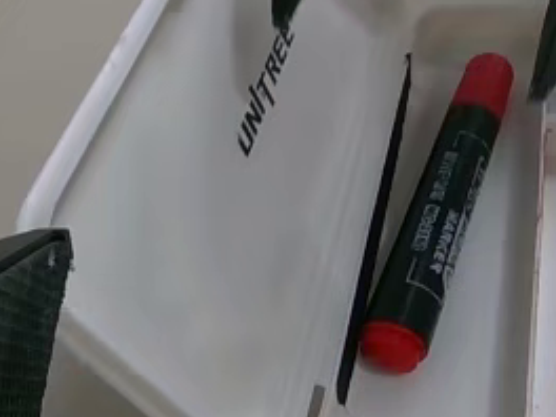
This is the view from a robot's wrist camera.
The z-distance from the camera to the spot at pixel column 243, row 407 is 0.19 meters.
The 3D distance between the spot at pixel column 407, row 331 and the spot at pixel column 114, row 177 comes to 0.09 meters.
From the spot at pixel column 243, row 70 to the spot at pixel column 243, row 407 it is 0.08 meters.
